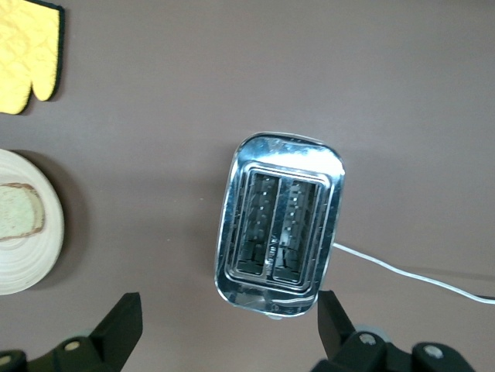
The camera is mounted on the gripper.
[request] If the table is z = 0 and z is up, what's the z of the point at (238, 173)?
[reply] 0.176 m.
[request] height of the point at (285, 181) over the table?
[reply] 0.179 m.
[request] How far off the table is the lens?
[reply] 0.566 m.
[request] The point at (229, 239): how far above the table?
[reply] 0.174 m.
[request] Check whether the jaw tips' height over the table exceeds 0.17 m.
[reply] Yes.
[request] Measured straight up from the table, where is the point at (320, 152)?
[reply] 0.179 m.
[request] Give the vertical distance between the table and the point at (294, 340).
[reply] 0.000 m.
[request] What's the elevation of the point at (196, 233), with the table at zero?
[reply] 0.000 m.
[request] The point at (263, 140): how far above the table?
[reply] 0.179 m.
